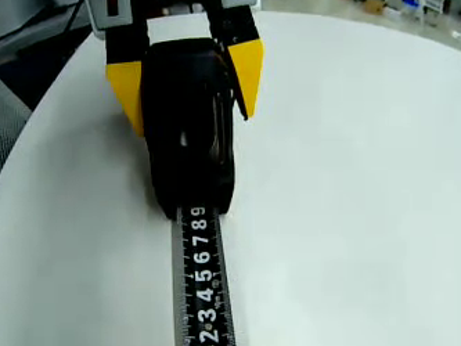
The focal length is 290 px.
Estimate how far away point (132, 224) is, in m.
0.172
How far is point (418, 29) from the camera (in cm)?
243.2
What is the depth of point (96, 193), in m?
0.189
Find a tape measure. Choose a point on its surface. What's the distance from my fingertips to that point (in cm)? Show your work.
Where the fingertips would meet: at (223, 345), depth ≈ 12.5 cm
Tape measure: at (205, 331), depth ≈ 12.0 cm
Ahead = object depth - fingertip depth = 12.0 - 12.5 = -0.5 cm
Right of the fingertips ≈ -0.8 cm
Down from the fingertips ≈ -1.0 cm
Straight-line distance = √(ahead² + right² + down²) = √((-0.5)² + (-0.8)² + (-1.0)²) = 1.4 cm
